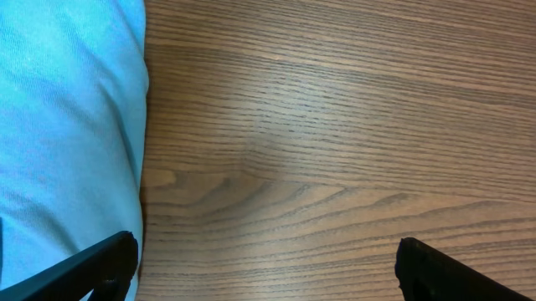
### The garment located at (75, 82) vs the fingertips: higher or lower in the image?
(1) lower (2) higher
(2)

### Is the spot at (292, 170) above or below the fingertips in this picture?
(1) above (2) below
(1)

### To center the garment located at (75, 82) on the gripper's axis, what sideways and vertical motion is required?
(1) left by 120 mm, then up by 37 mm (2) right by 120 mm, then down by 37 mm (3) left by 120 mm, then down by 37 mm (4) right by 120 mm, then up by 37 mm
(1)

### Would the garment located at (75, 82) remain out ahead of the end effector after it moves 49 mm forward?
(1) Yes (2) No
(1)

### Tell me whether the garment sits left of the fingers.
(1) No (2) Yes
(2)

